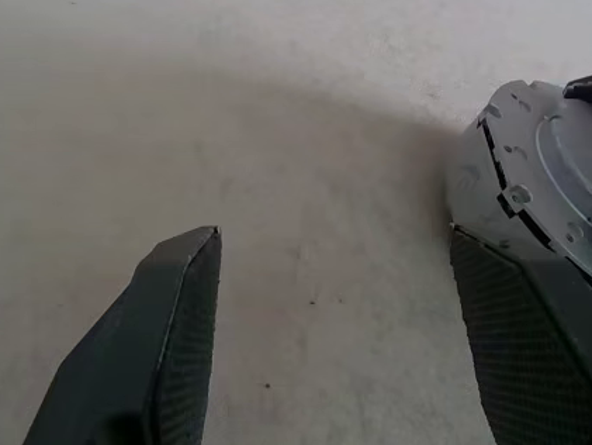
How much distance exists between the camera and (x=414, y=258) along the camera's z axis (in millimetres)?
175

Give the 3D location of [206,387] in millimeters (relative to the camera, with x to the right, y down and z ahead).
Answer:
(-16, 29, 97)

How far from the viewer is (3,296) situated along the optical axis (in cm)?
12.6

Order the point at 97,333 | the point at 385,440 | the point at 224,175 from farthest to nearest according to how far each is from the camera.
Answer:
the point at 224,175, the point at 385,440, the point at 97,333

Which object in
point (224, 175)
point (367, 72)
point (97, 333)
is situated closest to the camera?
point (97, 333)

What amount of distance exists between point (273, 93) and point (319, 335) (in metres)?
0.095

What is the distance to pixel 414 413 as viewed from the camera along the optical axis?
0.144 metres

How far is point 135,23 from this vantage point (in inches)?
7.95

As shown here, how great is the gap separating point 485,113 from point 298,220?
2.68 inches

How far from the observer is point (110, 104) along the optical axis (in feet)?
0.570

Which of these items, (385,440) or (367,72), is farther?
(367,72)

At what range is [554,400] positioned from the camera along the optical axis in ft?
0.225

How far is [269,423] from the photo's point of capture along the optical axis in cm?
12.8

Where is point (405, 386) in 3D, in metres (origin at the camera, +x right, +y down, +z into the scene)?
(0.028, 0.042, 0.147)

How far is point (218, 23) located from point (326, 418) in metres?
0.155

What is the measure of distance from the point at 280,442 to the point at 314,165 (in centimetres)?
9.1

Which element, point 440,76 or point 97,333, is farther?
point 440,76

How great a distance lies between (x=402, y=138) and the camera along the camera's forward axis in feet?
0.693

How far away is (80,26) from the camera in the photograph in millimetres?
192

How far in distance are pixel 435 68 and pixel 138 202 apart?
0.517 ft

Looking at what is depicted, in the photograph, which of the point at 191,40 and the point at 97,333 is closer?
the point at 97,333

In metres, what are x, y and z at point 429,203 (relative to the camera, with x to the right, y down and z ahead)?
(0.046, -0.007, 0.193)

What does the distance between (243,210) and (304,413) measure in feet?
0.199
